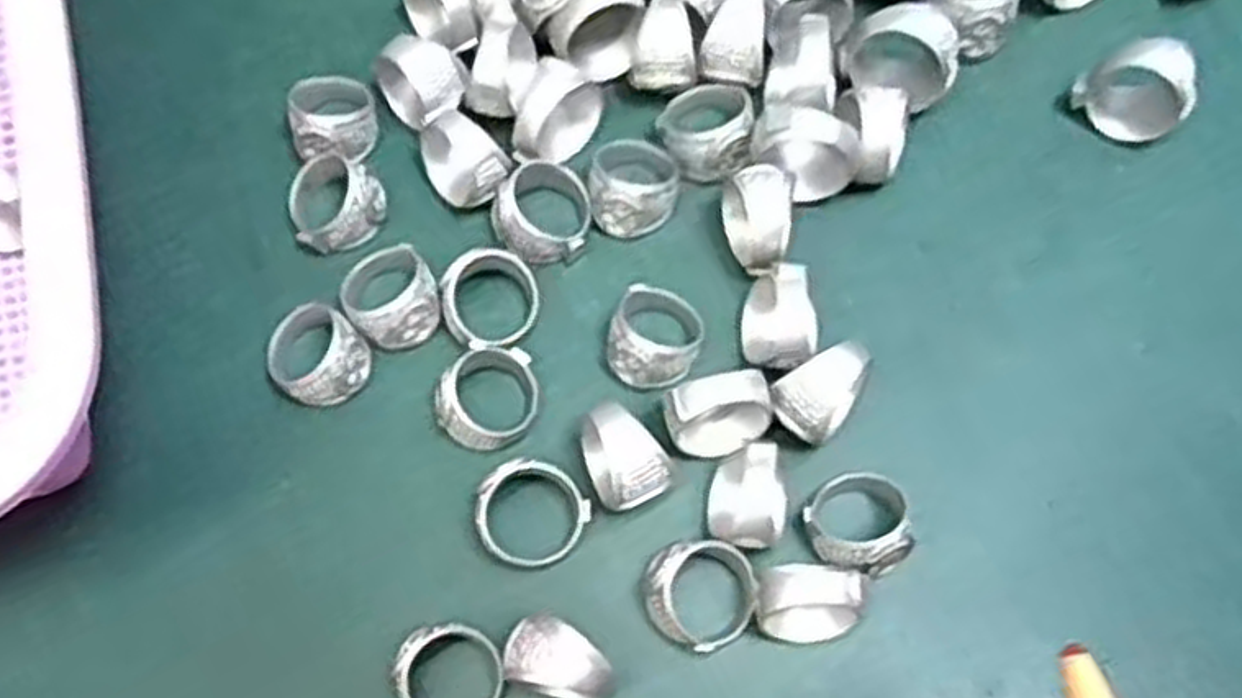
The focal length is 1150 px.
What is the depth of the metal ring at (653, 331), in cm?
29.8
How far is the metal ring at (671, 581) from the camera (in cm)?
28.4
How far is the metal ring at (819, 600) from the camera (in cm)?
27.6
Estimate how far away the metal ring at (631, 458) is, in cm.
28.8
